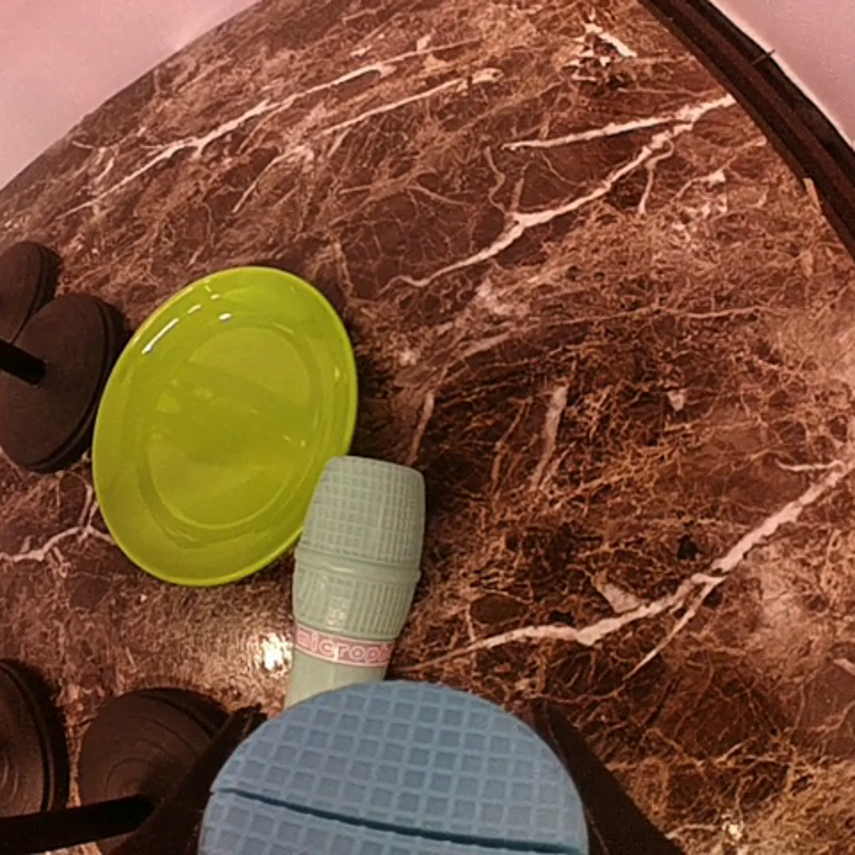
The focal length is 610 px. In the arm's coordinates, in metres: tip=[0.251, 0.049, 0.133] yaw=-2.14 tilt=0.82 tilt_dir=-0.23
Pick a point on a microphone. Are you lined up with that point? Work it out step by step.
Microphone: at (362, 542)
Spot straight below the gripper: (517, 672)
Offset right in the image ≈ -0.042 m
Offset up in the image ≈ 0.045 m
Image right, in the arm's axes = (cos(yaw), sin(yaw)) = (cos(-2.14), sin(-2.14)) = (-0.539, -0.842)
Image up, in the arm's axes = (-sin(yaw), cos(yaw)) = (0.842, -0.539)
Move = offset right · image right + offset up · image up = -0.042 · (-0.539, -0.842) + 0.045 · (0.842, -0.539) = (0.061, 0.011) m
Goal = tip + move = (0.251, 0.049) + (0.061, 0.011) = (0.312, 0.060) m
Length of the move = √(0.061² + 0.011²) = 0.062 m
Lined up (within 0.02 m)? 0.062 ≥ 0.02, so no
